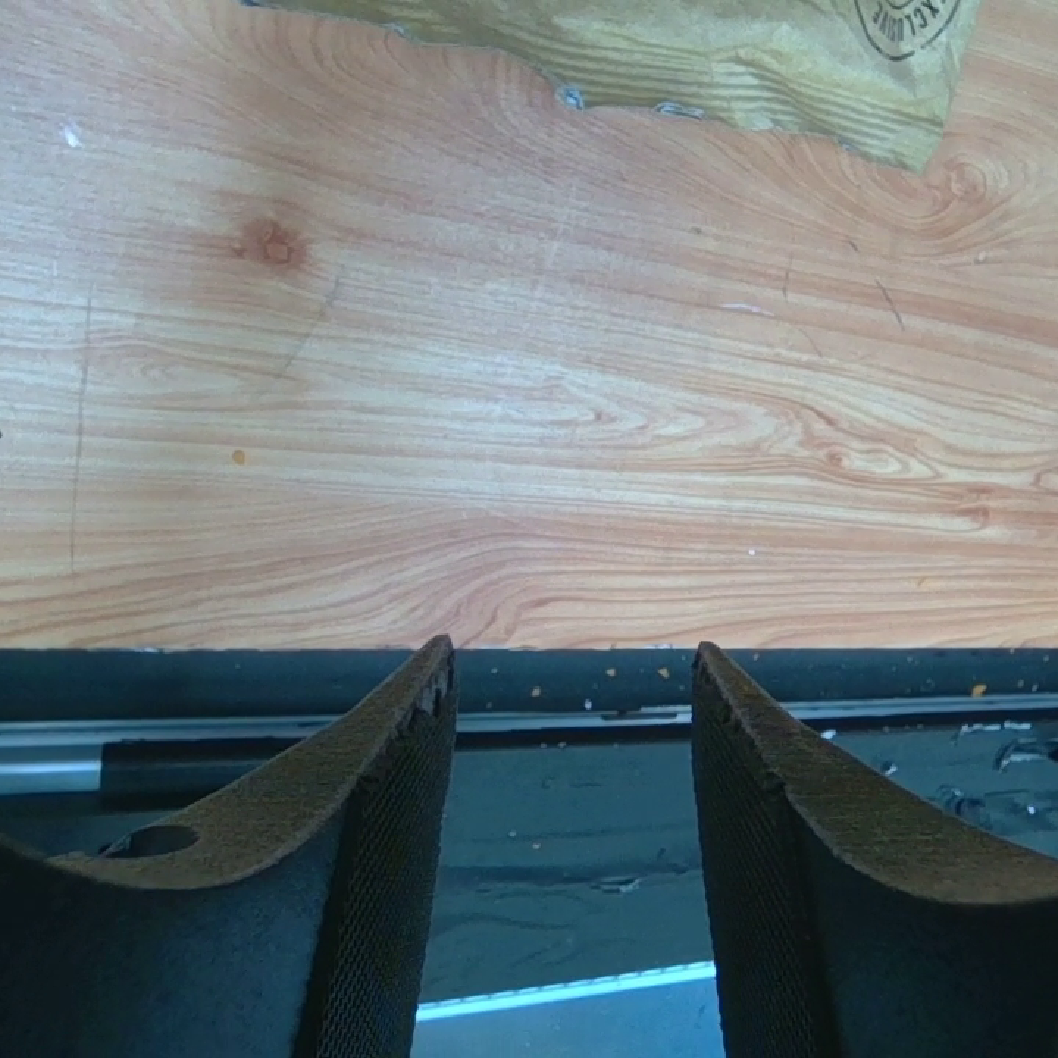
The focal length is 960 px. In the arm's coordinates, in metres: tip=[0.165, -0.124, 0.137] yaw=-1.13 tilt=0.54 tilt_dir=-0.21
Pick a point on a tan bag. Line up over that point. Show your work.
Tan bag: at (835, 68)
Where the gripper would land: (412, 406)
Error right in the image: about 0.102 m
Error up in the image: about 0.085 m
Image right, in the arm's axes = (cos(yaw), sin(yaw)) = (cos(-1.13), sin(-1.13)) = (0.427, -0.904)
Image up, in the arm's axes = (-sin(yaw), cos(yaw)) = (0.904, 0.427)
Move = error right * image right + error up * image up = 0.102 * (0.427, -0.904) + 0.085 * (0.904, 0.427) = (0.120, -0.056) m
Goal = tip + move = (0.165, -0.124) + (0.120, -0.056) = (0.285, -0.180) m
Distance to move = sqrt(0.120^2 + (-0.056)^2) = 0.132 m
Lined up before the move (within 0.02 m)? 0.132 >= 0.02, so no
